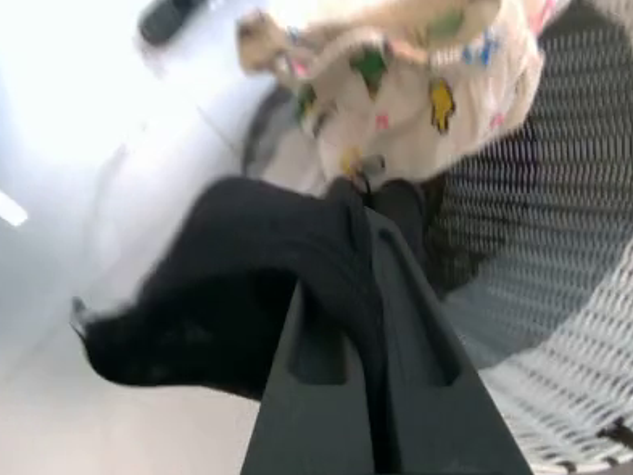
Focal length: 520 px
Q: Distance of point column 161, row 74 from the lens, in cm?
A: Around 68.8 centimetres.
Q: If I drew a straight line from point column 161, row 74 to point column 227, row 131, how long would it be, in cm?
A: I'd say 11.4 centimetres.
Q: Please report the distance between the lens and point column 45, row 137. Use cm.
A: Approximately 64.3 centimetres.
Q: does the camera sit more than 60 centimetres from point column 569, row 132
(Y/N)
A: Y
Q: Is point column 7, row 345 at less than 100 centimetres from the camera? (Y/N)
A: Y
